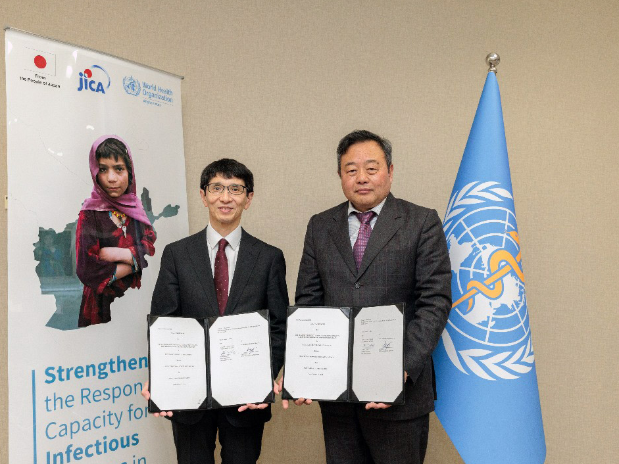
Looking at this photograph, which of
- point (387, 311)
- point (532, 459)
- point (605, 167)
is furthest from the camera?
point (605, 167)

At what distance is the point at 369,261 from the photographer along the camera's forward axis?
6.32ft

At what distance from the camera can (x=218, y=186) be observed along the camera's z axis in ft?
7.13

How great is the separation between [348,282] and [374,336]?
0.24m

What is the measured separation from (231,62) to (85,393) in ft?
6.47

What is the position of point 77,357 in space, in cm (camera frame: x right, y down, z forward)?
(-97, 53, 227)

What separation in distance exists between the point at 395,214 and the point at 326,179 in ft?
4.14

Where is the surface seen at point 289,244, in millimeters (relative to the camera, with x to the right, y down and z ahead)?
(-117, 73, 3190)

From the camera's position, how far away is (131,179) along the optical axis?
8.15 feet

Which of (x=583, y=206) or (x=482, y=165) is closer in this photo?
(x=482, y=165)

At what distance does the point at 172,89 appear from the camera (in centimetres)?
274

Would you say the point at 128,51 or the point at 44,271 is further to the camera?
the point at 128,51

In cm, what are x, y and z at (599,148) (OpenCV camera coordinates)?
(163, -47, 295)

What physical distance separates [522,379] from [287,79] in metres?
2.11

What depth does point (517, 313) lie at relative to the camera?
6.95ft

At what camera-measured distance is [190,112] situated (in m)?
3.13

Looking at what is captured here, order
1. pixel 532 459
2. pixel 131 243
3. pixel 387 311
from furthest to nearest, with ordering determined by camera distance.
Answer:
pixel 131 243 → pixel 532 459 → pixel 387 311

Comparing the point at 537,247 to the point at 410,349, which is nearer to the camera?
the point at 410,349

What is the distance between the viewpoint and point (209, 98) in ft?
10.3

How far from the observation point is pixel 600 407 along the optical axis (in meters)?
2.88

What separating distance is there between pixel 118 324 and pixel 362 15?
7.29ft

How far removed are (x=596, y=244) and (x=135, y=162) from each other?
2.47m

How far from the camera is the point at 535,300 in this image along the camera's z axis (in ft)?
9.76
